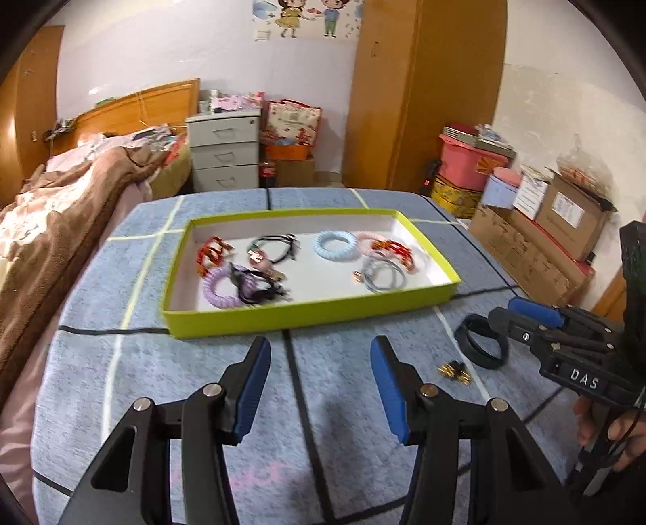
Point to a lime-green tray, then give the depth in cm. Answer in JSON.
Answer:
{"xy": [307, 315], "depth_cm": 19.4}

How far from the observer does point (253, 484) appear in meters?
0.109

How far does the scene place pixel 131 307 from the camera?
0.194 metres

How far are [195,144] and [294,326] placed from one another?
1.291 metres

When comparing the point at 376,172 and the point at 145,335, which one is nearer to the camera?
the point at 145,335

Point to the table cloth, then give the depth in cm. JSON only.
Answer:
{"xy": [162, 380], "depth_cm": 15.1}

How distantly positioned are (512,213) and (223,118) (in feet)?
4.523

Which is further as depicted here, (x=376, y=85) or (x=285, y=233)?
(x=376, y=85)

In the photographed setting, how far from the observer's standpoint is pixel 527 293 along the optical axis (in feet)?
1.677

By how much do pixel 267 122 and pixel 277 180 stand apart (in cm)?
40.7

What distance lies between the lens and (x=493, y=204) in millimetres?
810

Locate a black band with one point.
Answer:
(481, 343)

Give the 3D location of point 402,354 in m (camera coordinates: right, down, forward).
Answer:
(0.070, 0.065, 0.195)

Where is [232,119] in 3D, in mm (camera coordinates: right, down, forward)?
(-439, -800, 1016)

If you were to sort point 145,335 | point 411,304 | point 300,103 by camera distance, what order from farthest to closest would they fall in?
point 300,103 > point 411,304 > point 145,335

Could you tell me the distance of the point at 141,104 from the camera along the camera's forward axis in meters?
1.033

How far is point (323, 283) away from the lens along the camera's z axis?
9.75 inches

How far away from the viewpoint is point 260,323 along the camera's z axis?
0.188m

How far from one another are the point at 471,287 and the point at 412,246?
0.094m

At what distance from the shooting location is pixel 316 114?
1.351 meters
